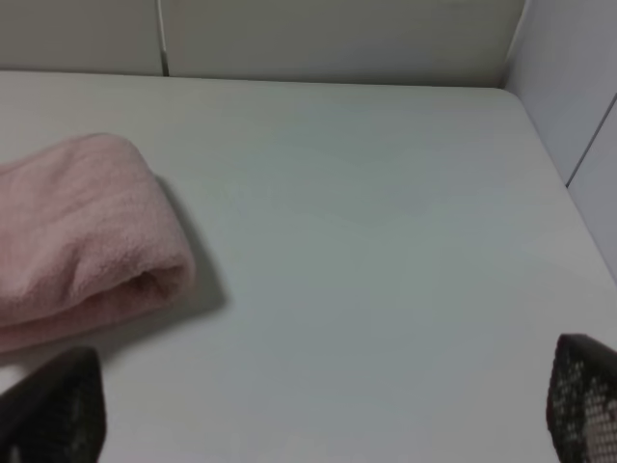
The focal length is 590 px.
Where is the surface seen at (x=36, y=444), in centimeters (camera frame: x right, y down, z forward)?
(-4.0, 3.1, 8.6)

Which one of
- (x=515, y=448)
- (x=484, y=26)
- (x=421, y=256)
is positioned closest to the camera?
(x=515, y=448)

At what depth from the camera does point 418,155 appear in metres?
0.594

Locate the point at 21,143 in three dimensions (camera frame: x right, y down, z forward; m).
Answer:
(-0.270, -0.083, 0.553)

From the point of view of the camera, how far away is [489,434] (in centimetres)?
39.7

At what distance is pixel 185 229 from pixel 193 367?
13.2 centimetres

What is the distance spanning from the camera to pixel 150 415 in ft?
1.260

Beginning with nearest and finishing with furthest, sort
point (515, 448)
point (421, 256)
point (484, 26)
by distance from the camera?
point (515, 448)
point (421, 256)
point (484, 26)

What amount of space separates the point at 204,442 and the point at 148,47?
44.6cm

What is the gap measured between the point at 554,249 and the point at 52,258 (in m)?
0.407

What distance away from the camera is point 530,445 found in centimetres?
39.5

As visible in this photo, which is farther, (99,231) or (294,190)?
(294,190)

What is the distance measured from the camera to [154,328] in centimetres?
42.8

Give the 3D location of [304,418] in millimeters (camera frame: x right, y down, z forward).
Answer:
(-4, 123, 392)

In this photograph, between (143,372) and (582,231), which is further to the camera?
(582,231)

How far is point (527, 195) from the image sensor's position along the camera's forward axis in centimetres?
56.6

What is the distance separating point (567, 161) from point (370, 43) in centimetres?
24.9

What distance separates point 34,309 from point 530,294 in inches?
14.67

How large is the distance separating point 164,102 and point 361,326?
33.1 centimetres

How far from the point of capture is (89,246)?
1.373 ft

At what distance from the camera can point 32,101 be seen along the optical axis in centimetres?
60.0

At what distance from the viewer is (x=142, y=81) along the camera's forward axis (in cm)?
64.0

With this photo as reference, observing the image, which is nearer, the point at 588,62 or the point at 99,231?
the point at 99,231
